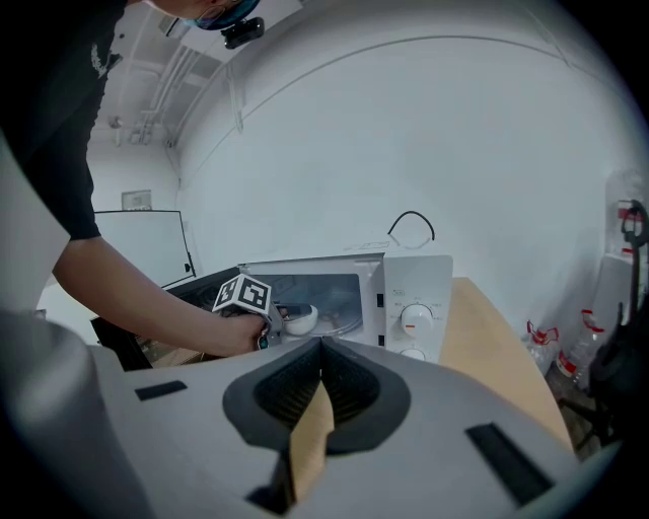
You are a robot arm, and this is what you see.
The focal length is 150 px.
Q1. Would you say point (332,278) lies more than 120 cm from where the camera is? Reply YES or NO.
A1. NO

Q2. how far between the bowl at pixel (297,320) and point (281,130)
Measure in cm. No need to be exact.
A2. 110

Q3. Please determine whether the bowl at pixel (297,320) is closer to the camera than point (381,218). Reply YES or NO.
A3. YES

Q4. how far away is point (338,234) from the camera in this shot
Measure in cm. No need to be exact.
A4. 81

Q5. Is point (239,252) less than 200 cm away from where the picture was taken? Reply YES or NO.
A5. YES

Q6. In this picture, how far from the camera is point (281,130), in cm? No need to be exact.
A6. 79

